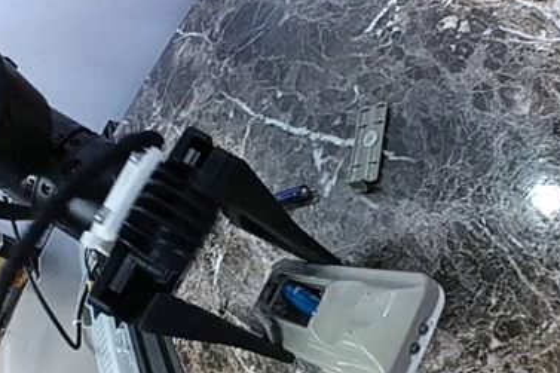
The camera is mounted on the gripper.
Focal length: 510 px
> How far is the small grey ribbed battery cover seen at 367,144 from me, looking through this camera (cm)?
32.8 cm.
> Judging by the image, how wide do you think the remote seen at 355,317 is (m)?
0.048 m.
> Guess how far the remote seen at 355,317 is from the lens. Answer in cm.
20.7 cm.
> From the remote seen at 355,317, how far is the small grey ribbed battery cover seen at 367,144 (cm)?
14.4 cm.
